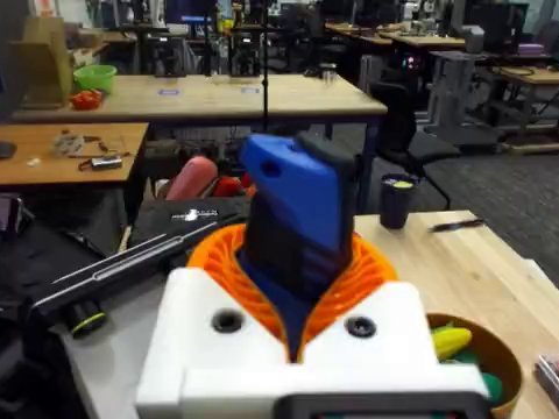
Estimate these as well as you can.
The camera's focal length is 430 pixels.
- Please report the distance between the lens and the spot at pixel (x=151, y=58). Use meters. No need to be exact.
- about 2.86 m
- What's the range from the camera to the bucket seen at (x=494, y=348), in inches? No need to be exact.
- about 20 in
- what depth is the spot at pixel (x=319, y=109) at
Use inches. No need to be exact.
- about 85 in
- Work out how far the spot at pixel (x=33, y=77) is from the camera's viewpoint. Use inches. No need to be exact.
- about 79 in
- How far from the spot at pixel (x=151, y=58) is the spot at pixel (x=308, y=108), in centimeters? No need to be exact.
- about 132 cm
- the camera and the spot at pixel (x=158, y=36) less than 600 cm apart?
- yes
